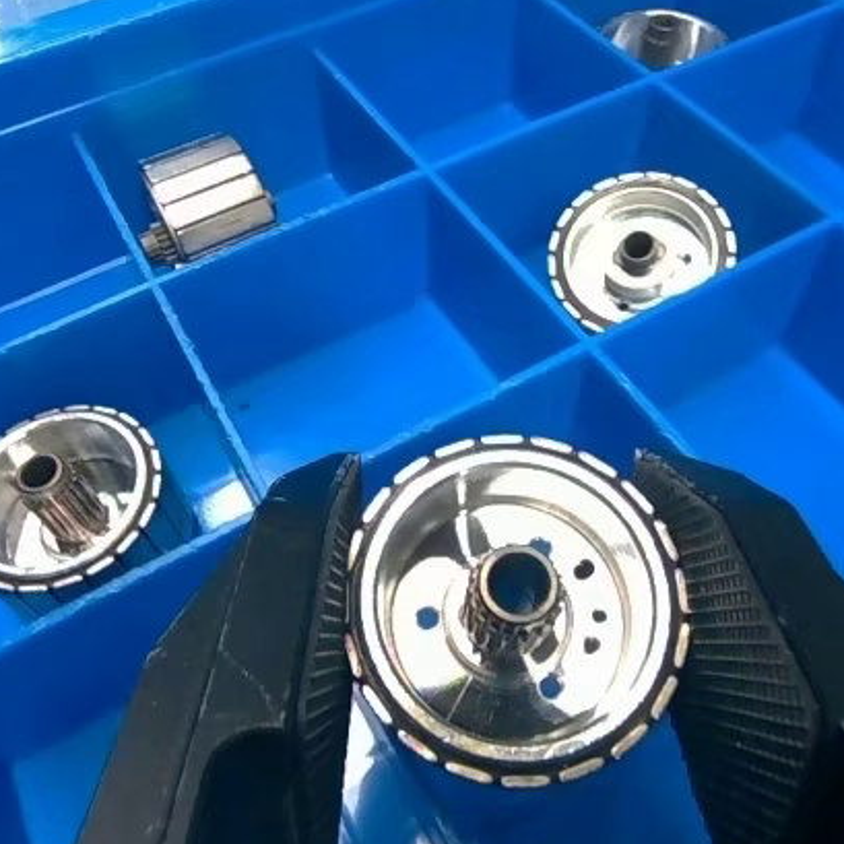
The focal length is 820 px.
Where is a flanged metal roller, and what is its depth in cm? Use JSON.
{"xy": [518, 640], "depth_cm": 8.2}
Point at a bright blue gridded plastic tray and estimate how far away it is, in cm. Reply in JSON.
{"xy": [411, 73], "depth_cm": 19.0}
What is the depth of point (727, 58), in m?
0.17
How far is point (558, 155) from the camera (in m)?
0.17
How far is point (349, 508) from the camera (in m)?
0.09
